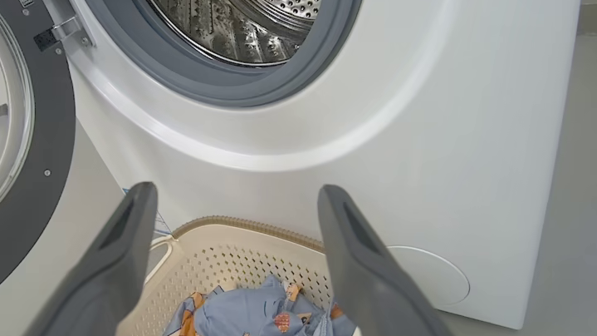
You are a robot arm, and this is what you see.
**Of the two, point (571,233) and point (212,109), which is closest to the camera?**
point (212,109)

**what is distance of point (26,1) to the camera
(in centimeters) Just the number.**
37.8

**How far from the camera would you say point (283,186) is? (in centimeters) Just the number.**
46.6

**Camera distance of point (432,239)? (in centimeters) Just the number.**
42.6

**Need the camera-distance difference: point (237,100) minus point (458,15). (in centimeters) Just the number.**
15.1

**What's the spatial distance between point (432,239) and point (571,233)? (in centimeters) Just the number.**
25.4

